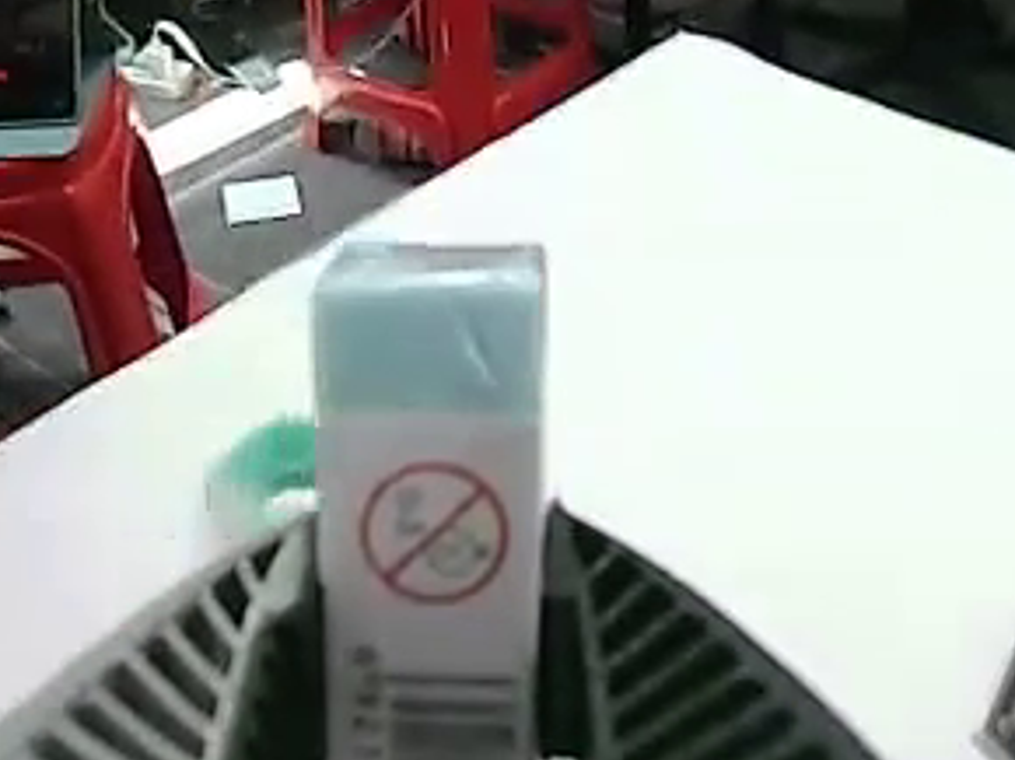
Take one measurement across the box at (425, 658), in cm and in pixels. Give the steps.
True size ≈ 1.5 cm
Opposite edges: (327, 658), (537, 658)
Size in pixels = 537 - 327 = 210 px
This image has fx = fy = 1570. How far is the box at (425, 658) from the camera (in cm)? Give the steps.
Depth = focal length * true size / size in pixels = 1570 * 1.5 / 210 = 11.2 cm
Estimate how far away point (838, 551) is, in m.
0.571
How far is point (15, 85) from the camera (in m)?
1.553
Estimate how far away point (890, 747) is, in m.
0.500
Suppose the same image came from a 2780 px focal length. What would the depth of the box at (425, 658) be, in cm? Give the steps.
Depth = focal length * true size / size in pixels = 2780 * 1.5 / 210 = 19.9 cm
